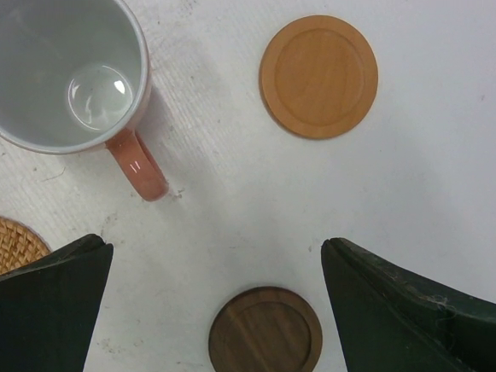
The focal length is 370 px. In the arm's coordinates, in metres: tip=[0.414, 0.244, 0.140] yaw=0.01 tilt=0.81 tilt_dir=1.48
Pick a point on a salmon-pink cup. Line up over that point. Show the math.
Salmon-pink cup: pixel (55, 71)
Going straight down, the gripper lands at: (198, 211)
Error right in the image: about -0.088 m
Error up in the image: about 0.090 m
Image right, in the arm's axes = (cos(yaw), sin(yaw)) = (cos(0.01), sin(0.01)) = (1.000, 0.010)
Image up, in the arm's axes = (-sin(yaw), cos(yaw)) = (-0.010, 1.000)
Move = error right * image right + error up * image up = -0.088 * (1.000, 0.010) + 0.090 * (-0.010, 1.000) = (-0.089, 0.089) m
Goal = tip + move = (0.414, 0.244) + (-0.089, 0.089) = (0.325, 0.333) m
Length of the move = sqrt((-0.089)^2 + 0.089^2) = 0.126 m
Lined up before the move (within 0.02 m)? 0.126 >= 0.02, so no
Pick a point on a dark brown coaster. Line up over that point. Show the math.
Dark brown coaster: pixel (265, 341)
Going straight down, the gripper lands at: (198, 211)
Error right in the image: about 0.051 m
Error up in the image: about -0.103 m
Image right, in the arm's axes = (cos(yaw), sin(yaw)) = (cos(0.01), sin(0.01)) = (1.000, 0.010)
Image up, in the arm's axes = (-sin(yaw), cos(yaw)) = (-0.010, 1.000)
Move = error right * image right + error up * image up = 0.051 * (1.000, 0.010) + (-0.103) * (-0.010, 1.000) = (0.052, -0.102) m
Goal = tip + move = (0.414, 0.244) + (0.052, -0.102) = (0.466, 0.142) m
Length of the move = sqrt(0.052^2 + (-0.102)^2) = 0.114 m
Lined up before the move (within 0.02 m)? 0.114 >= 0.02, so no
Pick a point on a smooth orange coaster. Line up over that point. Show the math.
Smooth orange coaster: pixel (318, 76)
Going straight down, the gripper lands at: (198, 211)
Error right in the image: about 0.089 m
Error up in the image: about 0.100 m
Image right, in the arm's axes = (cos(yaw), sin(yaw)) = (cos(0.01), sin(0.01)) = (1.000, 0.010)
Image up, in the arm's axes = (-sin(yaw), cos(yaw)) = (-0.010, 1.000)
Move = error right * image right + error up * image up = 0.089 * (1.000, 0.010) + 0.100 * (-0.010, 1.000) = (0.088, 0.101) m
Goal = tip + move = (0.414, 0.244) + (0.088, 0.101) = (0.502, 0.345) m
Length of the move = sqrt(0.088^2 + 0.101^2) = 0.134 m
Lined up before the move (within 0.02 m)? 0.134 >= 0.02, so no
